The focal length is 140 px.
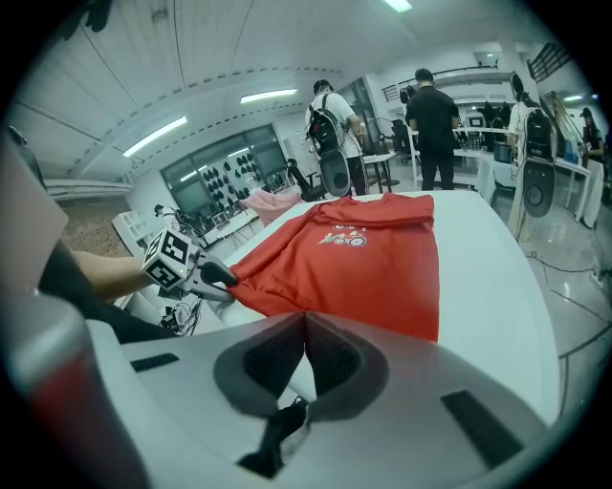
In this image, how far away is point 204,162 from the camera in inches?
129.09

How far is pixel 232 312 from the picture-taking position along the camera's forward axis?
0.273 meters

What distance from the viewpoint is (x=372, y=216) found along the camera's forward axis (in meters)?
0.351

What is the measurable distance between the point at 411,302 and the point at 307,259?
0.717 ft

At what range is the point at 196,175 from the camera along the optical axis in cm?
326.9

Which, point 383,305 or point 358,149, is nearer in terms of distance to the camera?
point 383,305

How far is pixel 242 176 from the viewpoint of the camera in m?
3.914

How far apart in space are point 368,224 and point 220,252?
3284mm

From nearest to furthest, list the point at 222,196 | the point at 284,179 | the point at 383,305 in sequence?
the point at 383,305 < the point at 222,196 < the point at 284,179

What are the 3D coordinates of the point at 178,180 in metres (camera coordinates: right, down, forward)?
(-3.480, -1.675, 3.047)

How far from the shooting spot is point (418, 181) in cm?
239.4

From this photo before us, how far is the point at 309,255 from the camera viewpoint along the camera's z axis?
336 millimetres

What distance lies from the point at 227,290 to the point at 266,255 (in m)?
0.134

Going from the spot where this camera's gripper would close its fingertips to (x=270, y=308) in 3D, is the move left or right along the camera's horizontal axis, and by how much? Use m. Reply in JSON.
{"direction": "left", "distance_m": 0.049}

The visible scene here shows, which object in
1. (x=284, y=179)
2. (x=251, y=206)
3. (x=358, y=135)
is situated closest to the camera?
(x=358, y=135)

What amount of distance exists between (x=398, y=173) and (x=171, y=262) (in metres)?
4.190

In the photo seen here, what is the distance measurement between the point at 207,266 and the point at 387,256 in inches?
14.85

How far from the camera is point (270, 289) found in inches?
9.83

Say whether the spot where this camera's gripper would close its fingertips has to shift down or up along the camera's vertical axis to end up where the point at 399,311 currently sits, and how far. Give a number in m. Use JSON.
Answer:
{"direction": "down", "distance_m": 0.041}

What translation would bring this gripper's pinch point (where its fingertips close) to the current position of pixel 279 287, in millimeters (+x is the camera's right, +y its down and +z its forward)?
(-37, 29, 140)

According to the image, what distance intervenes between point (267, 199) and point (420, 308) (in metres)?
2.340

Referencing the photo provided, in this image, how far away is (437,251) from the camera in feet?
0.646

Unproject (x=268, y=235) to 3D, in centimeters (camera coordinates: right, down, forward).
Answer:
(-14.4, -2.4, 56.2)

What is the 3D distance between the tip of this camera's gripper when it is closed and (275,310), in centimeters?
12.6

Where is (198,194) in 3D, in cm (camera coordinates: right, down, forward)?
(-299.0, -133.3, 342.4)

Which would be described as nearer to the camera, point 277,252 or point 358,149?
point 277,252
